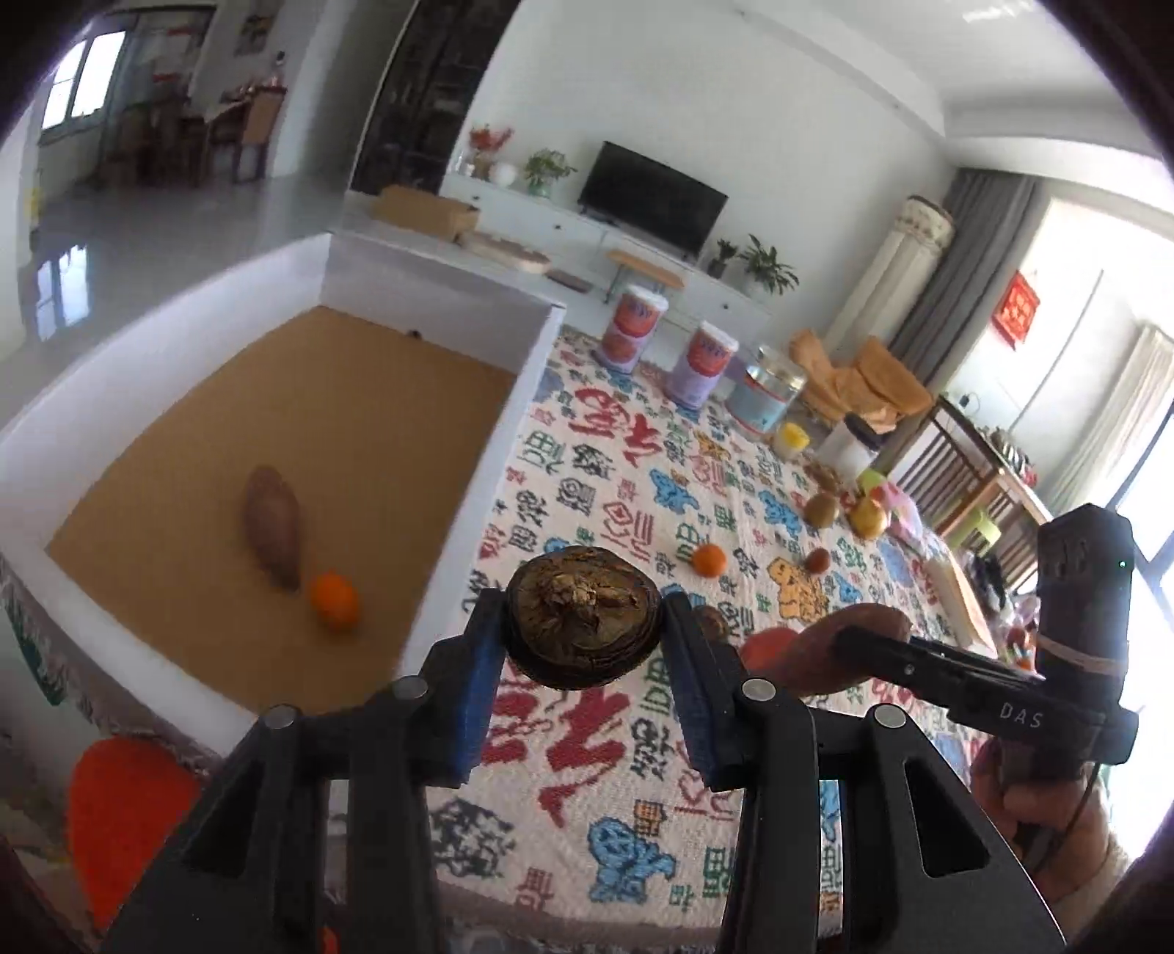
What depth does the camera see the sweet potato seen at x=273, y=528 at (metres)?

Depth: 0.219 m.

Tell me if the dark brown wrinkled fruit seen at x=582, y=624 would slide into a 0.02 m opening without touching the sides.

no

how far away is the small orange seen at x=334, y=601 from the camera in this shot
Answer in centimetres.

Close to 21.4 cm.

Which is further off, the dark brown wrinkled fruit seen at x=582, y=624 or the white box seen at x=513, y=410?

My answer is the white box.

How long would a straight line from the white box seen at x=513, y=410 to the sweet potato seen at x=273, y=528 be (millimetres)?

About 167 mm apart.

